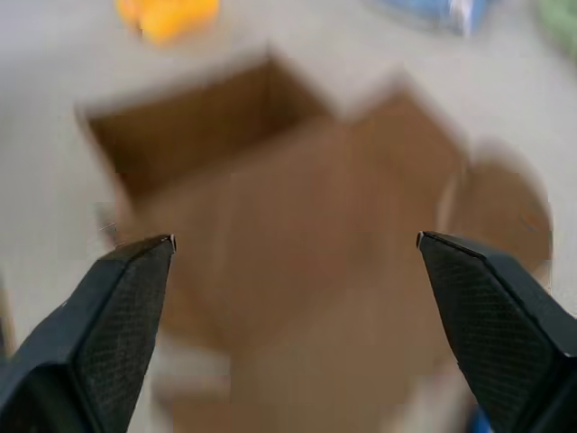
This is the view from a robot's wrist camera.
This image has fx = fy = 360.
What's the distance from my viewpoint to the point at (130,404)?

7.2 centimeters

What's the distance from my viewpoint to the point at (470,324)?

7.6 centimeters

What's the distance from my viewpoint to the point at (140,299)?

7.7 centimeters

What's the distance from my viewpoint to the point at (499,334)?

6.7 centimeters

